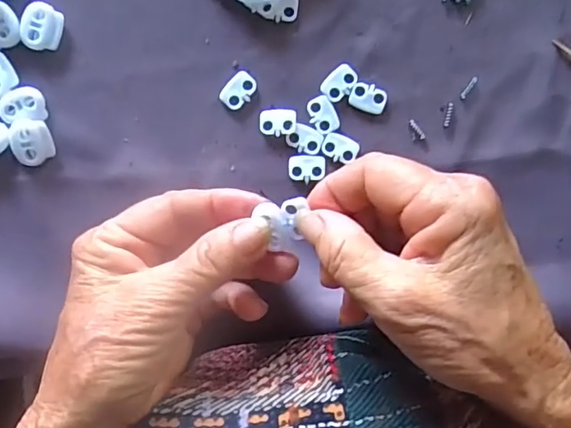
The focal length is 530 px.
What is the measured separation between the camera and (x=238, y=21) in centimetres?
26.5

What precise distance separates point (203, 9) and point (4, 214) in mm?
145

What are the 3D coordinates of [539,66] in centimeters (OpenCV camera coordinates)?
(12.8, -7.5, 26.8)

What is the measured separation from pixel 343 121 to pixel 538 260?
0.424 ft

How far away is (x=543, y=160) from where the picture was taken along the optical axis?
10.88 inches

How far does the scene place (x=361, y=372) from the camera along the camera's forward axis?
0.234 m

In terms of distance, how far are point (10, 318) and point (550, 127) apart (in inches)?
11.56

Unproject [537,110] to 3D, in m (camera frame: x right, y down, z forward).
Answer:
(0.129, -0.053, 0.271)

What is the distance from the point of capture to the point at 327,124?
270mm

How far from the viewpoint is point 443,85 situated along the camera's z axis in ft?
0.889

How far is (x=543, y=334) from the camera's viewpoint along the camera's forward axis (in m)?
0.186

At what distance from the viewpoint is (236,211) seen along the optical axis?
9.12 inches

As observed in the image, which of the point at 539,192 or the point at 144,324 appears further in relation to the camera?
the point at 539,192

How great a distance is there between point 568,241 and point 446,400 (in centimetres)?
12.0

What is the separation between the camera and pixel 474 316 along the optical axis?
182 millimetres

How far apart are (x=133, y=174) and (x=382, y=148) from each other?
12.8 cm

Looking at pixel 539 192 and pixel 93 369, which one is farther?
pixel 539 192

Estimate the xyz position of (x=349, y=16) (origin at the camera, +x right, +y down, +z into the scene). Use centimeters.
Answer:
(3.2, -9.9, 26.5)

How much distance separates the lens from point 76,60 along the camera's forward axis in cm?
26.6

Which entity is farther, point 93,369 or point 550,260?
point 550,260

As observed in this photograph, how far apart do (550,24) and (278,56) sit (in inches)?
5.43
